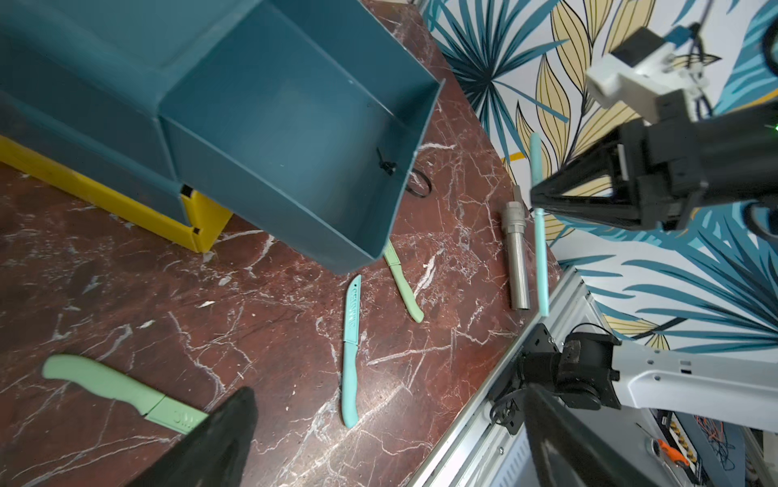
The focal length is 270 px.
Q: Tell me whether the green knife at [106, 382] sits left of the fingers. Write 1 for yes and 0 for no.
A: 1
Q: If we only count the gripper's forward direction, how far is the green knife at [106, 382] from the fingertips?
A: Something like 95 millimeters.
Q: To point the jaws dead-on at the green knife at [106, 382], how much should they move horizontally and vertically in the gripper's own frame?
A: Move 242 millimeters left and 118 millimeters down.
